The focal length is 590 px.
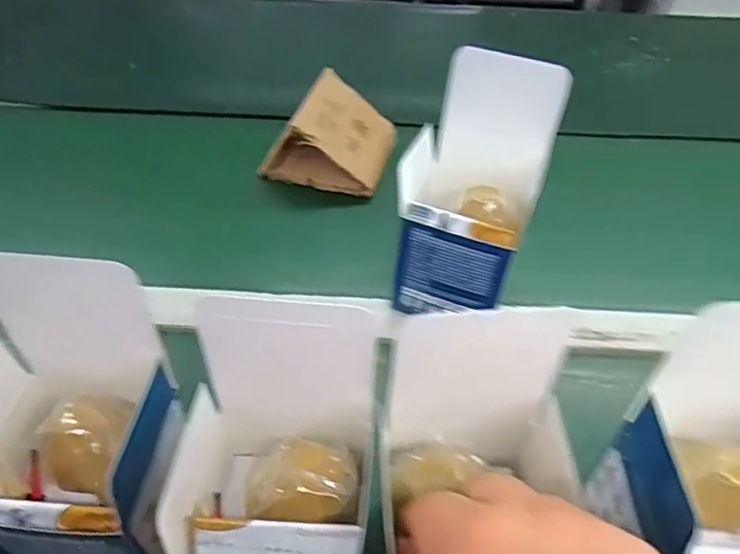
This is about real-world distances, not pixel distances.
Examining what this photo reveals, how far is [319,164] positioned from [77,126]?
0.777 meters

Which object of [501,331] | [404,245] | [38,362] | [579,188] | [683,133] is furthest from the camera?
[579,188]

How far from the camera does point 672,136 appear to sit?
0.844 metres

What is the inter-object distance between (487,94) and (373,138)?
0.179m

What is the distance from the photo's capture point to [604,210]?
36.40 inches

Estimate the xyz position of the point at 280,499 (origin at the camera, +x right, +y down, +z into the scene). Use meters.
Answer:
(-0.043, 0.108, 0.286)

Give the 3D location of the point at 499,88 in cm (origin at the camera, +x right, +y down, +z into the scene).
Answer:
(9.0, -13.2, 41.1)

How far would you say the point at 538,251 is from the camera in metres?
0.984

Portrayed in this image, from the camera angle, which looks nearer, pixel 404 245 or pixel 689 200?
pixel 404 245

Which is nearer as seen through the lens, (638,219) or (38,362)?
(38,362)

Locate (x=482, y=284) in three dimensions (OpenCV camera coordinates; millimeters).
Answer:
(81, 5, 422)

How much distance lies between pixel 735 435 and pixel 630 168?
2.101 feet

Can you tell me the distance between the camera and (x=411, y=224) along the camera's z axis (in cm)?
41.6

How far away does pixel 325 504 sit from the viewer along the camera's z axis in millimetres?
284

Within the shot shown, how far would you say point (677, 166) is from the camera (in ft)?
2.813

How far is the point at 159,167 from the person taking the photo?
1249 mm

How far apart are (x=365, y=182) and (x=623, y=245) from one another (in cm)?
53.6

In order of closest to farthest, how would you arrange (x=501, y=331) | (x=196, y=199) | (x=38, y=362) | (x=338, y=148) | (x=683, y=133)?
(x=501, y=331)
(x=38, y=362)
(x=338, y=148)
(x=683, y=133)
(x=196, y=199)

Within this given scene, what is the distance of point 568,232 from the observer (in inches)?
37.82

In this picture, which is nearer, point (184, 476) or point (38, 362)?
point (184, 476)

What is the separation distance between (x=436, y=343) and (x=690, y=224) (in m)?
0.760

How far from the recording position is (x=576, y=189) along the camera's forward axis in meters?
0.934
